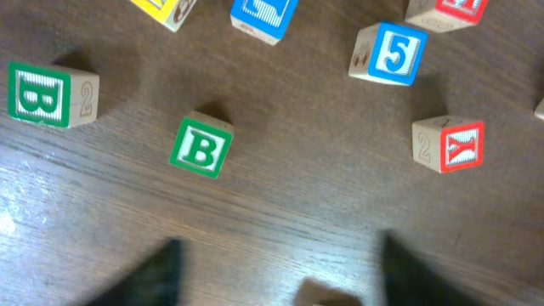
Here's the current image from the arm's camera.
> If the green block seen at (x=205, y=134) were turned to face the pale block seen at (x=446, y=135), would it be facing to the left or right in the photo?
Right.
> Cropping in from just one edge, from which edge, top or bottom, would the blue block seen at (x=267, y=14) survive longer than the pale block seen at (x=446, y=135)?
Bottom.
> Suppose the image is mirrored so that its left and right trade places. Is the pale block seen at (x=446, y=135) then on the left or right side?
Left.
